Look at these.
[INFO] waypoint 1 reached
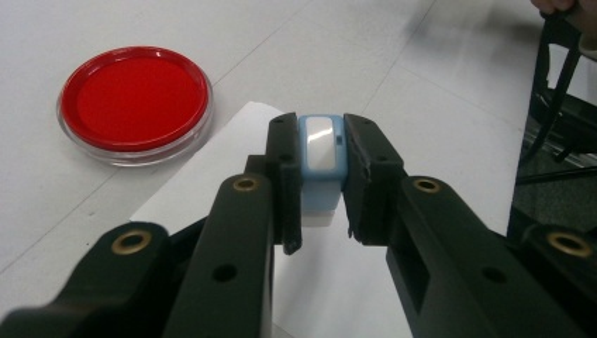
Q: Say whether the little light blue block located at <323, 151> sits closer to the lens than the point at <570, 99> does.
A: yes
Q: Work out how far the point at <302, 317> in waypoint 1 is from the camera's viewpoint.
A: ~13.4 cm
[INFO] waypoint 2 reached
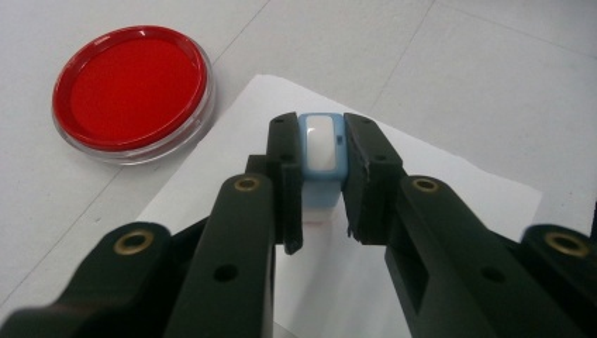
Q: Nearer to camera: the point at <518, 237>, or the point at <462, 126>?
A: the point at <518, 237>
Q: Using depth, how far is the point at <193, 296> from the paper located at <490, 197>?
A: ~13.5 cm
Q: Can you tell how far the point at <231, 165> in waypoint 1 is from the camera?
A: ~16.9 cm
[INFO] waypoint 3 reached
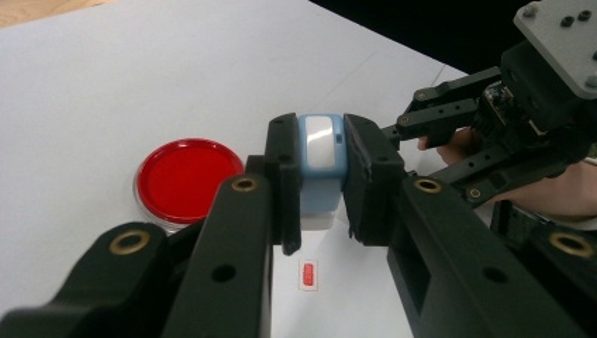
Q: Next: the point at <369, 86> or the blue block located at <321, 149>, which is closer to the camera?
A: the blue block located at <321, 149>
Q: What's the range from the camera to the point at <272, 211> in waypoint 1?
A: ~7.6 cm
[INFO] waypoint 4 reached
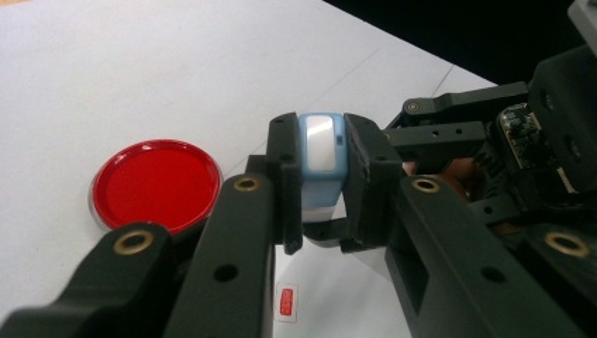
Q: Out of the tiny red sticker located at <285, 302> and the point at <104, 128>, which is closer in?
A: the tiny red sticker located at <285, 302>
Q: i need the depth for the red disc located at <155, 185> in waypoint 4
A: ~19.4 cm
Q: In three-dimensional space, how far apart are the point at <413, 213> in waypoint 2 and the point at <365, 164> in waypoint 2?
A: ~2.0 cm
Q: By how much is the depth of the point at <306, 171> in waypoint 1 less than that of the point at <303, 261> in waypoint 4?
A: 9.5 cm
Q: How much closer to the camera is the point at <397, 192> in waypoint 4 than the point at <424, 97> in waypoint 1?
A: 14.5 cm
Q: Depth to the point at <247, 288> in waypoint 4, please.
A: ~5.0 cm
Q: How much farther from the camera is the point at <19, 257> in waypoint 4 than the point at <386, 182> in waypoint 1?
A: 7.9 cm
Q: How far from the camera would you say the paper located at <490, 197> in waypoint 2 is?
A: ~13.6 cm
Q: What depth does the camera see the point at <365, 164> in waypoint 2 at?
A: ~8.4 cm
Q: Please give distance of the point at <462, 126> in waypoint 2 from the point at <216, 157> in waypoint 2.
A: ~12.3 cm
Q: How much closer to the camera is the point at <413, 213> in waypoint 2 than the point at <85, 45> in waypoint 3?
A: 25.6 cm
